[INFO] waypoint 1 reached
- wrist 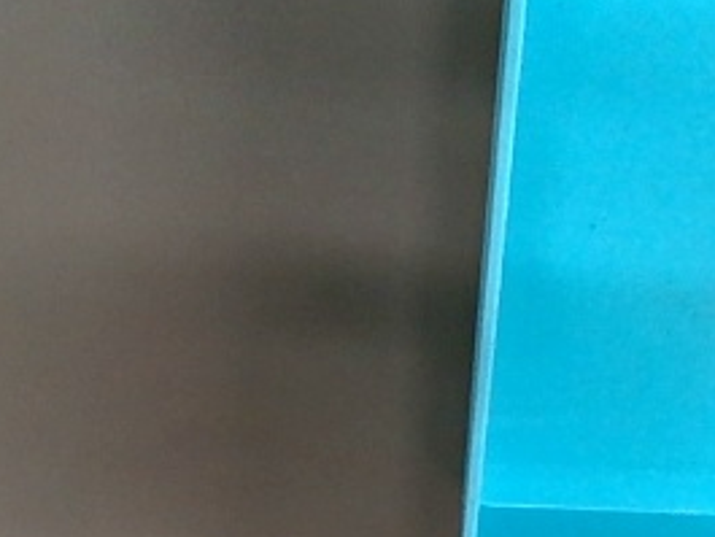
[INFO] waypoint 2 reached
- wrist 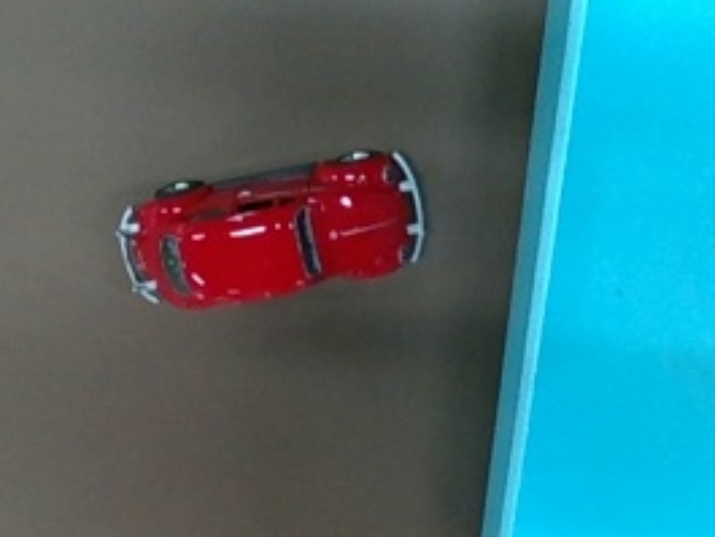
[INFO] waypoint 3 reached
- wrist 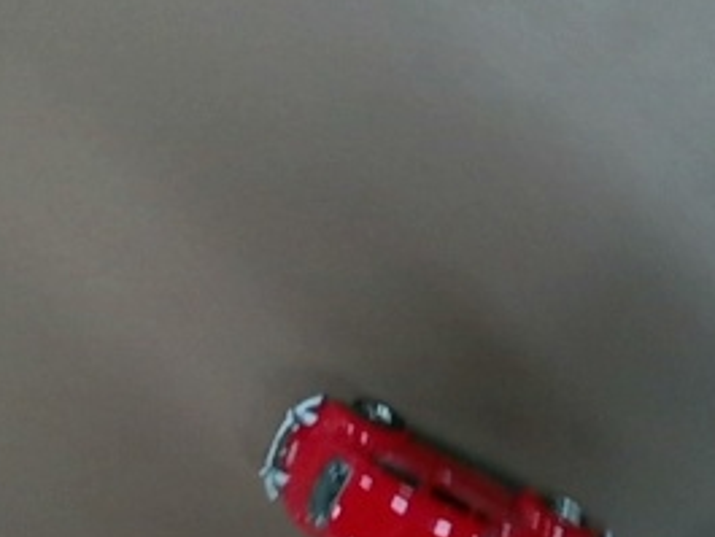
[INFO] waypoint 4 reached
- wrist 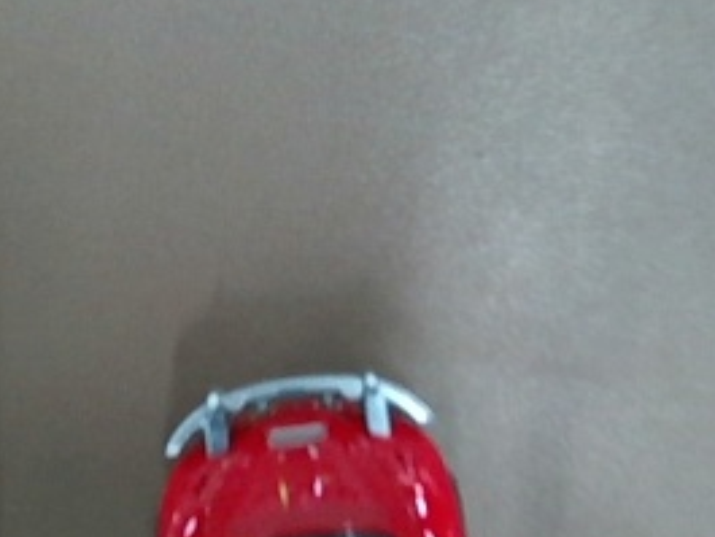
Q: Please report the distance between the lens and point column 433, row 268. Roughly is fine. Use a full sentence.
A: Point column 433, row 268 sits 16 cm from the camera.
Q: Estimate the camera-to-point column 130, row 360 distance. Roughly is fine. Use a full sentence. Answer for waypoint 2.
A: Point column 130, row 360 lies at roughly 44 cm from the camera.
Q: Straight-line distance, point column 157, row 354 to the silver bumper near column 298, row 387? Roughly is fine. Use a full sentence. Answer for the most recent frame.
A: Point column 157, row 354 and the silver bumper near column 298, row 387 are 2 cm apart.
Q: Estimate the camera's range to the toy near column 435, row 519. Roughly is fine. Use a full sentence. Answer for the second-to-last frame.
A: The depth of the toy near column 435, row 519 is 32 cm.
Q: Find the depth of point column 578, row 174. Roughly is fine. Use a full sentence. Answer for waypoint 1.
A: The distance between the lens and point column 578, row 174 is 42 cm.
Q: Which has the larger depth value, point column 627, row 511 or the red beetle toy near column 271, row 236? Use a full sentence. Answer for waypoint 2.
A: Comparing the red beetle toy near column 271, row 236 and point column 627, row 511, the more distant object is point column 627, row 511.
